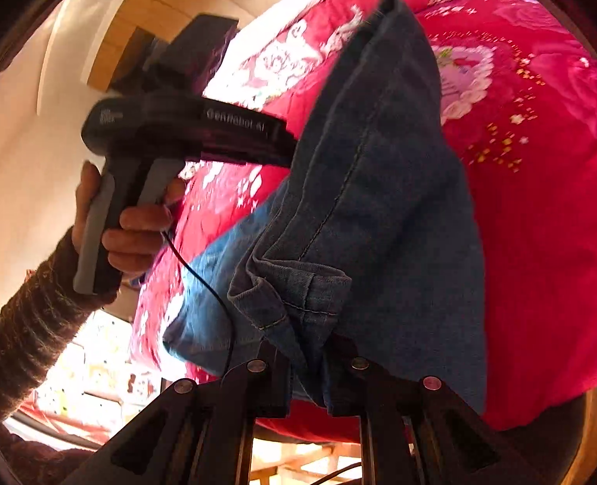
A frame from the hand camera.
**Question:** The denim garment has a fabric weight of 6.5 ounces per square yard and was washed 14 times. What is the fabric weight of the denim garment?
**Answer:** 6.5 ounces per square yard

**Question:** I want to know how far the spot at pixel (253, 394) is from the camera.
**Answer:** 6.9 centimeters

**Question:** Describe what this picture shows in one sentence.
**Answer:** A gripper holds a piece of blue denim clothing over a bright pink patterned cover, while a hand at the left grips a black and grey handheld device.

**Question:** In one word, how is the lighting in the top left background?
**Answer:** Bright

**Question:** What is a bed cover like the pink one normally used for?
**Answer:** It is used to cover a bed and keep it clean or warm.

